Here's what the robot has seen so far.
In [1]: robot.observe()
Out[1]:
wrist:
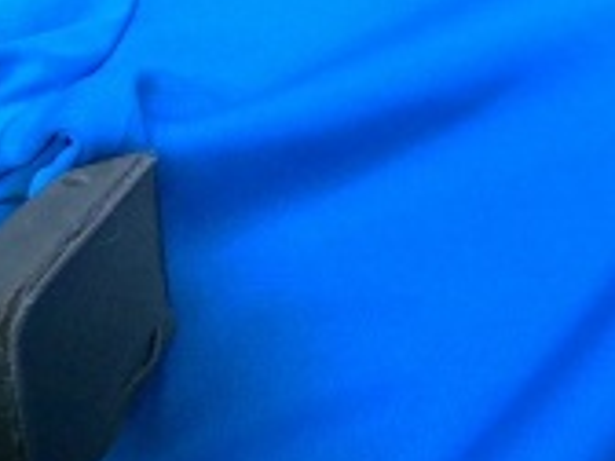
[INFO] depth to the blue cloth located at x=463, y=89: 9.8 cm.
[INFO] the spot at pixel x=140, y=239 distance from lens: 8.7 cm.
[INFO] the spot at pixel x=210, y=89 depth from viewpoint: 9.9 cm.
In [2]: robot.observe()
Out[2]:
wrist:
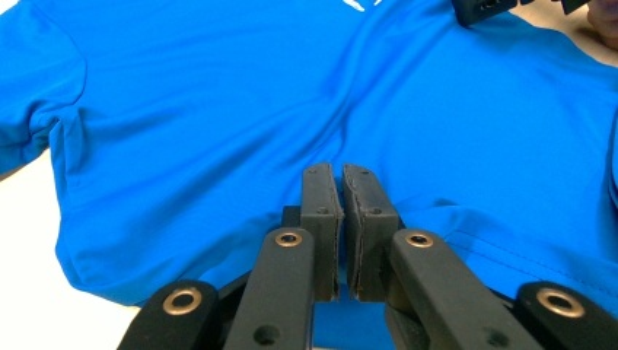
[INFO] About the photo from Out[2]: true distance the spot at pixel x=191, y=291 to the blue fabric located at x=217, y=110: 14.2 cm.
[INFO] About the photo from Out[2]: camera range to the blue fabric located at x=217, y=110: 18.5 cm.
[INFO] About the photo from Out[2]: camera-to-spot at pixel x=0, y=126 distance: 14.5 cm.
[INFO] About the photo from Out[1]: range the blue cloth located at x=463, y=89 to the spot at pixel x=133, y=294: 4.7 cm.
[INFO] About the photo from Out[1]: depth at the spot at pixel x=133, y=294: 8.5 cm.
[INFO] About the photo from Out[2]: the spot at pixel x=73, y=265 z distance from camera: 12.6 cm.
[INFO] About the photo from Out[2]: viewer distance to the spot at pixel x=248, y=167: 16.3 cm.
